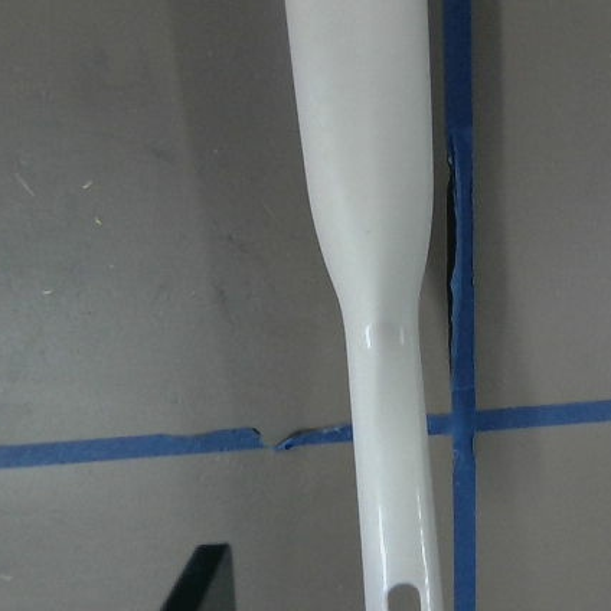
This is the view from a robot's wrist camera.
Along the gripper's pointing direction, how far is the fingertip plane from the brush handle at column 355, row 16? No need to be exact. Answer: 3 centimeters
The gripper needs to line up with the brush handle at column 355, row 16; what side-to-side move does that take? No need to be exact. Answer: left 2 centimeters
Does the robot need to move its hand up or down, as its camera sees things, to point at the brush handle at column 355, row 16? Answer: up
